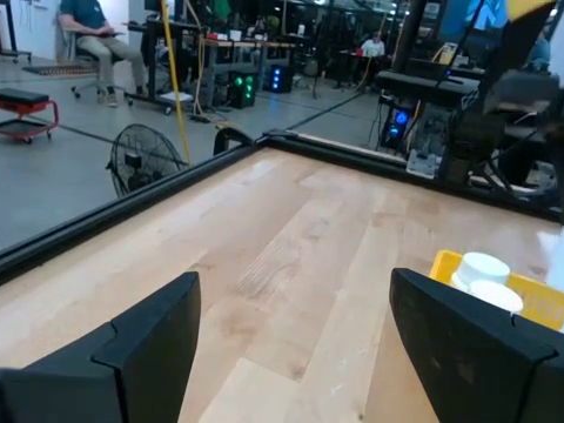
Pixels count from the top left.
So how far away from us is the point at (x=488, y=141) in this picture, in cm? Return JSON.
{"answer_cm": 66.2}
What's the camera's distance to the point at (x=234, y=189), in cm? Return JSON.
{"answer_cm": 57.1}
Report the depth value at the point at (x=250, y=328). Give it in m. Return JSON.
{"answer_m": 0.318}
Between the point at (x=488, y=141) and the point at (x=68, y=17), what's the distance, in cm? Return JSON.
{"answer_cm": 402.5}
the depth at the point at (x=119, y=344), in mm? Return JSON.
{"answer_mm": 63}
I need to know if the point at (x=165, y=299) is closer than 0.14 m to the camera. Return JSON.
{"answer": true}
